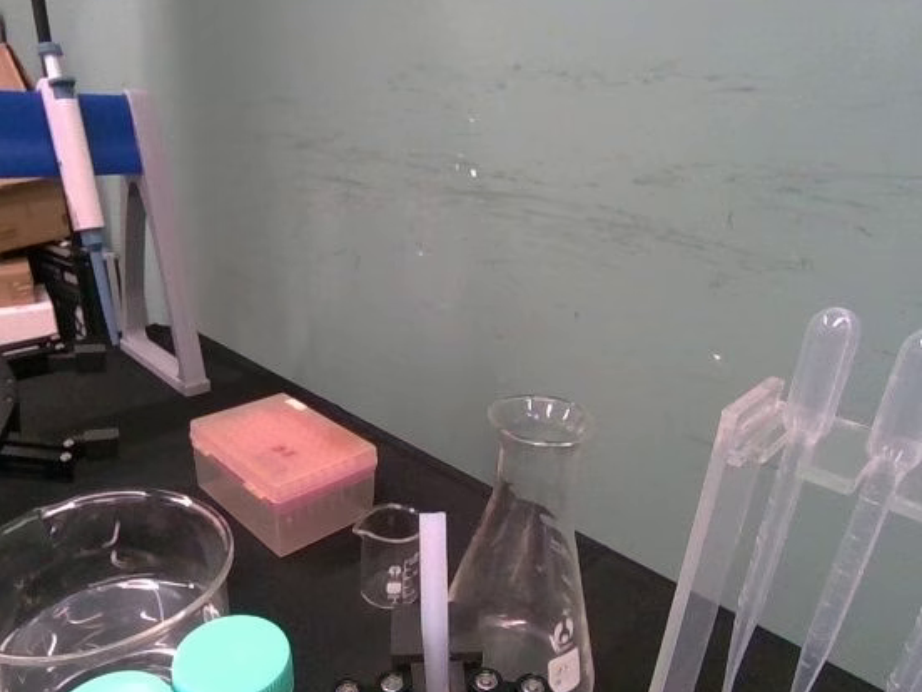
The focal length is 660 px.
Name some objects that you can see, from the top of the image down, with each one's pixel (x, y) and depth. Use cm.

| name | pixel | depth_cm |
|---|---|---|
| pink plastic box | [293, 477] | 41.3 |
| small glass beaker | [390, 532] | 39.4 |

